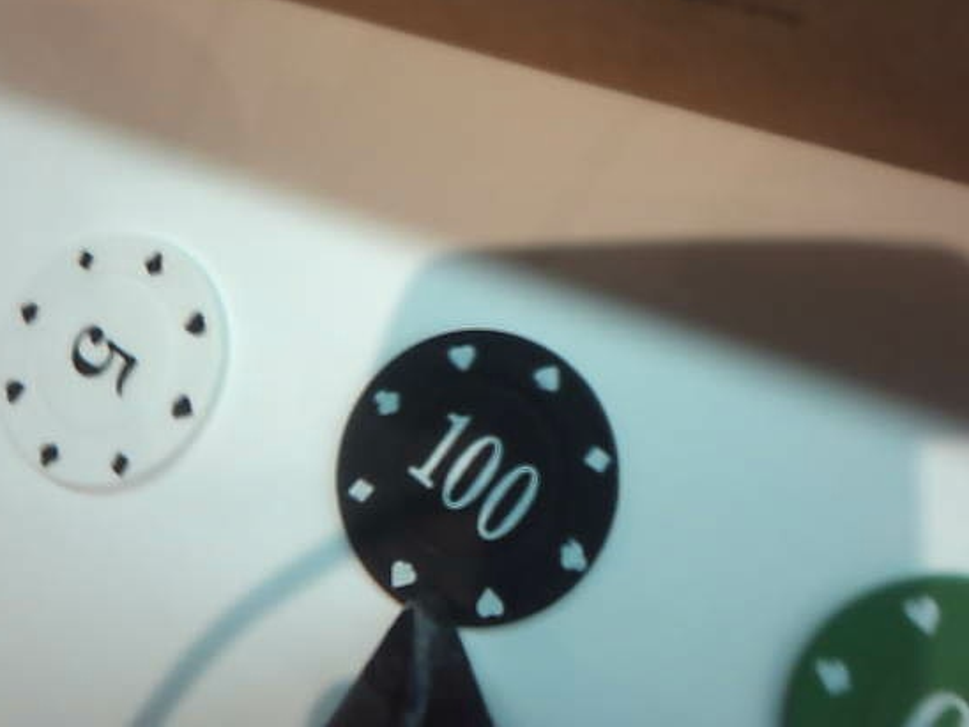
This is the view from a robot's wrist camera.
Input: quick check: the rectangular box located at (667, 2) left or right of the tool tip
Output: Right.
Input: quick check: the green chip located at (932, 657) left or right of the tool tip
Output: Right.
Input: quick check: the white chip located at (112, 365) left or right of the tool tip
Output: Left.
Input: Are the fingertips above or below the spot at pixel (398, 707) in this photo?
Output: Above.
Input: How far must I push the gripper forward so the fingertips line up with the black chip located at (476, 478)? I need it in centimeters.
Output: Approx. 1.8 cm.
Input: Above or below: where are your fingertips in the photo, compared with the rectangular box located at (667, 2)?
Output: Below.
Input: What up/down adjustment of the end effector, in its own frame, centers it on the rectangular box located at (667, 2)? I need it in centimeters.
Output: Up: 6.2 cm.
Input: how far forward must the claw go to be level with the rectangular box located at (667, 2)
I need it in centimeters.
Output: Approx. 3.8 cm.
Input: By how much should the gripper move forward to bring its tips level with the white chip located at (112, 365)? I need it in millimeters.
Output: Approx. 37 mm.
